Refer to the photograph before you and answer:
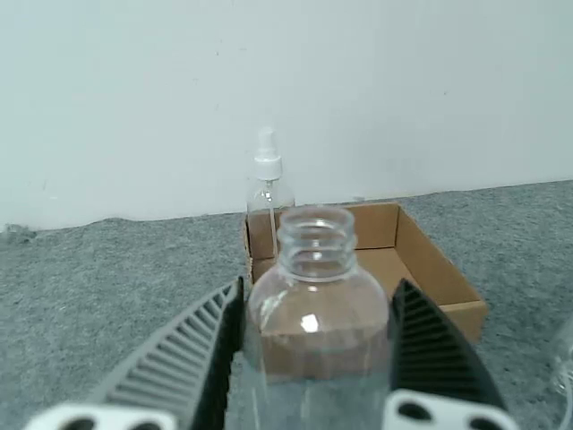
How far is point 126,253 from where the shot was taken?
1.512 feet

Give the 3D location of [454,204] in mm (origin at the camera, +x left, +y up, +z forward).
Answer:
(-228, 17, 544)

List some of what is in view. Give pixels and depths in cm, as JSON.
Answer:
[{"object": "bottle", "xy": [315, 300], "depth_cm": 11.0}]

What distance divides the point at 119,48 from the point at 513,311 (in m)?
0.487

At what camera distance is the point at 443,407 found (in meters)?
0.071

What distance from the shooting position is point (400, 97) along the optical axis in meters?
0.531

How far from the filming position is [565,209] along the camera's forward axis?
1.755ft

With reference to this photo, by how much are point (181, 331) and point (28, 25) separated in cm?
45.9

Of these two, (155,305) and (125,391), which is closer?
(125,391)

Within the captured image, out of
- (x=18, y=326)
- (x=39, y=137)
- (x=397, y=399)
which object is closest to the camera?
(x=397, y=399)

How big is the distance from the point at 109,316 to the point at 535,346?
38.1cm

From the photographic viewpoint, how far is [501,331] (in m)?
0.364

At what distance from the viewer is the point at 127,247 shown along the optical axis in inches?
18.57

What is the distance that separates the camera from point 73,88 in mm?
458

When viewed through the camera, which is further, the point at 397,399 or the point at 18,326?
the point at 18,326

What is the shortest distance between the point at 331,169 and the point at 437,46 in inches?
7.89

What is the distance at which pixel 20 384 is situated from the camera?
12.58 inches

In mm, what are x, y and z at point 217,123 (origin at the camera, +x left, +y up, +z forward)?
(85, 119, 509)
